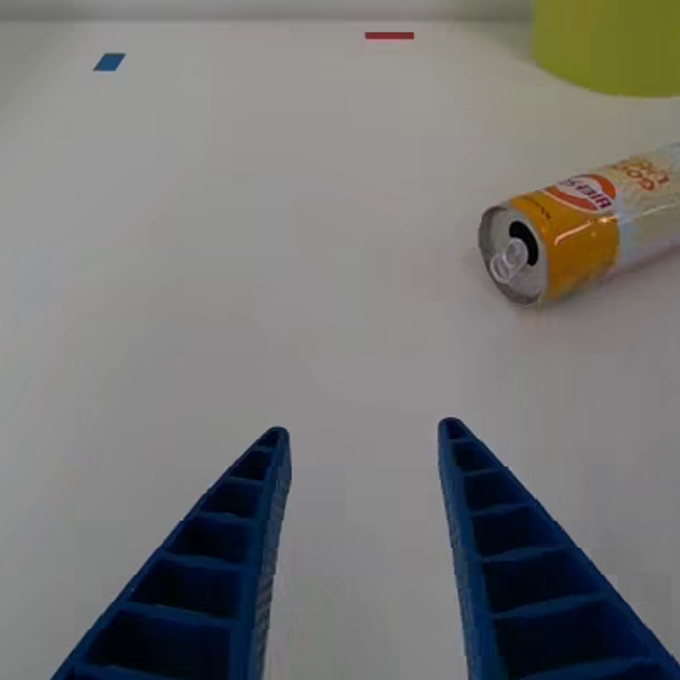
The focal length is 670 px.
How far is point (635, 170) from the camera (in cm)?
34.1
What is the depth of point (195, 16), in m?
0.643
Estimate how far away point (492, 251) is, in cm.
34.1
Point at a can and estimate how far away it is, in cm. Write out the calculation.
Position in the image: (560, 239)
Edges: (589, 172), (623, 270)
Size in the image = √((623 − 589)² + (270 − 172)²) = 104 px
Physical size ≈ 5.2 cm
Depth = focal length × physical size ÷ size in the image = 670 × 5.2 ÷ 104 = 33.5 cm
